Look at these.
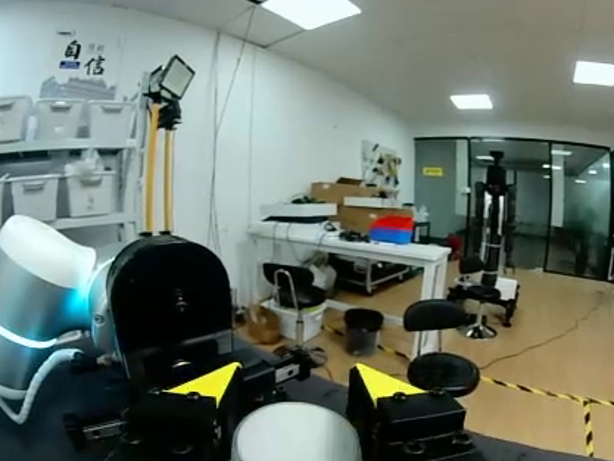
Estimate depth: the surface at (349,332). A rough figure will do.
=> Roughly 2.0 m
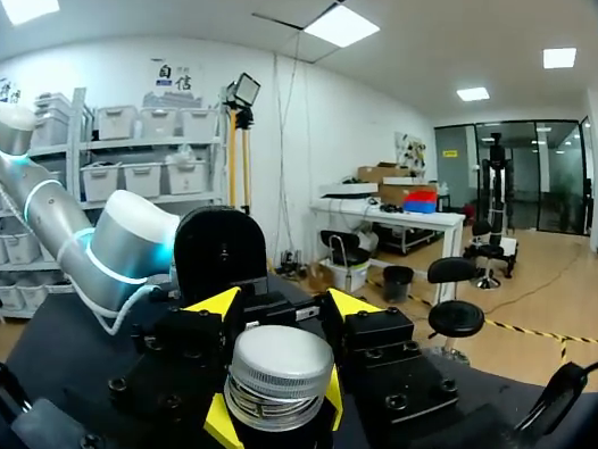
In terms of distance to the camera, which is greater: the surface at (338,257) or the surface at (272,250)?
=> The surface at (272,250)
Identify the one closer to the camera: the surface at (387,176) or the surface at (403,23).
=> The surface at (403,23)
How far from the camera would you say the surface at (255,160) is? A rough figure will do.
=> Roughly 2.4 m
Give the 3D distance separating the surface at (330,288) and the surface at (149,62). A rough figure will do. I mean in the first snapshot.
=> Roughly 2.7 m
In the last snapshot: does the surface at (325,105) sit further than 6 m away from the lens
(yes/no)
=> No
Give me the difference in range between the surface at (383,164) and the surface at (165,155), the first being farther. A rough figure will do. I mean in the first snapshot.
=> Roughly 2.8 m
